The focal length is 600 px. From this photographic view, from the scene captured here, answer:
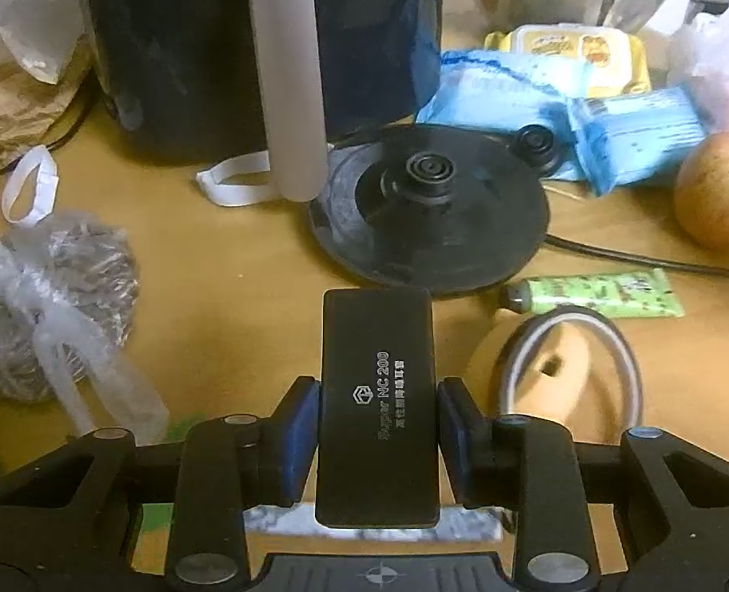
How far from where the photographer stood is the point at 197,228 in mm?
369

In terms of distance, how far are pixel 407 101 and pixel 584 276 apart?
18.4 centimetres

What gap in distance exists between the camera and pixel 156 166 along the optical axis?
40.7 cm

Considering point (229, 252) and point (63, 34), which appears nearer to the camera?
point (229, 252)

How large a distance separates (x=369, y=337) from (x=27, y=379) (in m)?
0.226

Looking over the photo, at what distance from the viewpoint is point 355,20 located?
1.098 ft

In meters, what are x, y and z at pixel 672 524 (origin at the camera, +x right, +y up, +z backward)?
(0.038, -0.029, -0.064)

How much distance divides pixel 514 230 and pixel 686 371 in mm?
131

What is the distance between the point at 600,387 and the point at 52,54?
1.460 feet

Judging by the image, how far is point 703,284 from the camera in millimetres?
336

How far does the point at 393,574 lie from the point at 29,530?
4.7 cm

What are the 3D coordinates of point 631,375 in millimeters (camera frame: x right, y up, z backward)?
(131, -41, -273)

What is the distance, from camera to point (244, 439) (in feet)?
0.333

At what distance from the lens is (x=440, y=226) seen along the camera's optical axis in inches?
13.45

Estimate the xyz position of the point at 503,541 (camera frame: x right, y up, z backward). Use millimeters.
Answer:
(61, -109, -244)

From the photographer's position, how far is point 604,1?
419 millimetres

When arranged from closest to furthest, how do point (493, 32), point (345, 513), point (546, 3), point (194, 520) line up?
point (194, 520) → point (345, 513) → point (546, 3) → point (493, 32)

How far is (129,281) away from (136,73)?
0.132m

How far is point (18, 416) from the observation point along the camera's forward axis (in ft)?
0.924

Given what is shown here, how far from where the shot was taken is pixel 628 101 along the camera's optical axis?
1.246ft

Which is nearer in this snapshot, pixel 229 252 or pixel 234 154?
pixel 229 252

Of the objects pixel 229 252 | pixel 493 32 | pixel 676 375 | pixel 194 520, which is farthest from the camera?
pixel 493 32

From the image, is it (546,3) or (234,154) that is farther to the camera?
(546,3)
